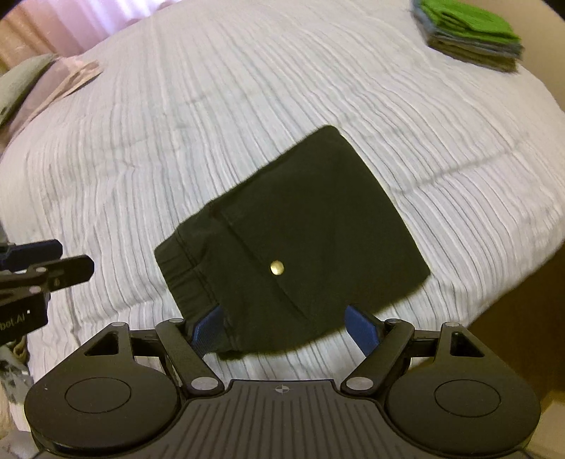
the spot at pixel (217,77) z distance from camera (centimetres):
50.5
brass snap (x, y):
(276,267)
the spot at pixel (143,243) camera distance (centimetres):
37.9
